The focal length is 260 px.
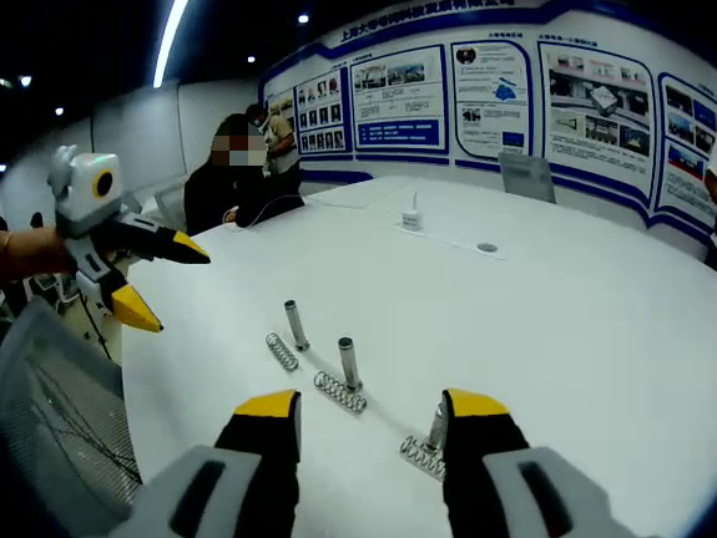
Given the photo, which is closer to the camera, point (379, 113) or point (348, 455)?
point (348, 455)

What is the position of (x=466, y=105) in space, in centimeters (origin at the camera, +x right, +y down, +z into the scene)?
(88.4, -137.3, 174.1)

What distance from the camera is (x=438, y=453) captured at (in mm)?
150

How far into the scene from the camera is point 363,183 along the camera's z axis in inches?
41.96

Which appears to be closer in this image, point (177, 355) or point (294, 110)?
point (177, 355)

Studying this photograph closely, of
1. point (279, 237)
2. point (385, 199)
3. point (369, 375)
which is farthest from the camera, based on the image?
point (385, 199)

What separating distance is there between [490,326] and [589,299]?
0.633 ft

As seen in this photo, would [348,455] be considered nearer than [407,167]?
Yes

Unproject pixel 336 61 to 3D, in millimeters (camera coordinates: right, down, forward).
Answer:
(-307, -2485, 2418)

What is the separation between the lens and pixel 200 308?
0.346 meters

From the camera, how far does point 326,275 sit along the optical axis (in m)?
0.406

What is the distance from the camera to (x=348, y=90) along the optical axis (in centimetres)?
250.9

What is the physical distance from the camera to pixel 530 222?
577 millimetres

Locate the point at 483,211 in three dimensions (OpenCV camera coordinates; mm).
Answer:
(345, -162, 659)

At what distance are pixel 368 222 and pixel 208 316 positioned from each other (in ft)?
1.357

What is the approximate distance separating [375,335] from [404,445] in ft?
0.436

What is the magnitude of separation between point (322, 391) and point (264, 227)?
0.539 m

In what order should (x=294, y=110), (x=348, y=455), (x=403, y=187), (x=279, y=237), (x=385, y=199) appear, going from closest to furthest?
(x=348, y=455) < (x=279, y=237) < (x=385, y=199) < (x=403, y=187) < (x=294, y=110)

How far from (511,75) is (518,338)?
215.0 centimetres

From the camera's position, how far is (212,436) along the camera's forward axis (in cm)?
16.9

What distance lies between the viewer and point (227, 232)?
2.173 feet

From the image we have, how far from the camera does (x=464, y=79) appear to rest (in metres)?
1.627

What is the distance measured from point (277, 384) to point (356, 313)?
13.1cm
